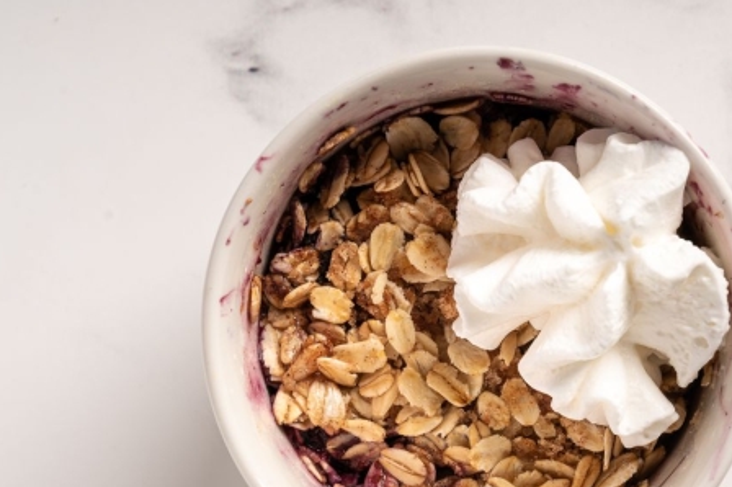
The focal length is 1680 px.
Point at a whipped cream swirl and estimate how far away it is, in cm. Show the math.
Position in the image: (589, 277)
Endpoints: (513, 146), (673, 420)
Size in pixels = √((673 − 513)² + (420 − 146)²) = 317 px
Real size ≈ 5.3 cm
Distance from the camera = focal length × real size / size in pixels = 1680 × 5.3 / 317 = 28.1 cm
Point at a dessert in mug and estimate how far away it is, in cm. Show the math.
Position in the image: (487, 321)
Endpoints: (272, 393), (706, 252)
Size in pixels = √((706 − 272)² + (393 − 252)²) = 456 px
Real size ≈ 8.0 cm
Distance from the camera = focal length × real size / size in pixels = 1680 × 8.0 / 456 = 29.5 cm
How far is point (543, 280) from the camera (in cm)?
27.6
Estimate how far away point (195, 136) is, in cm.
33.2
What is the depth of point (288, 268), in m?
0.293
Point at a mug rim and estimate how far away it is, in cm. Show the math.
Position in the image: (241, 433)
Endpoints: (226, 213), (731, 458)
Size in pixels = √((731 − 226)² + (458 − 213)²) = 561 px
Real size ≈ 9.1 cm
Distance from the camera = focal length × real size / size in pixels = 1680 × 9.1 / 561 = 27.3 cm
